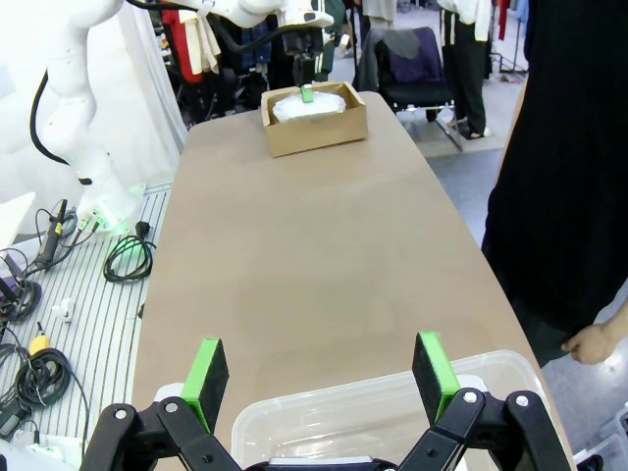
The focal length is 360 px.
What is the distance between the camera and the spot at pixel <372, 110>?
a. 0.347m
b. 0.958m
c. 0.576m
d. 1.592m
b.
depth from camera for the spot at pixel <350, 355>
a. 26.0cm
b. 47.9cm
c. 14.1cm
b.
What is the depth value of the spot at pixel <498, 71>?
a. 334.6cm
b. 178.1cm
a.
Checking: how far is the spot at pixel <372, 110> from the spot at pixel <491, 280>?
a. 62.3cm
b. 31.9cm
a.
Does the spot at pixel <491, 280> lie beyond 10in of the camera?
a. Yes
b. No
a.
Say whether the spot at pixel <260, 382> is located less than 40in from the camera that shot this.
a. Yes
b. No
a.
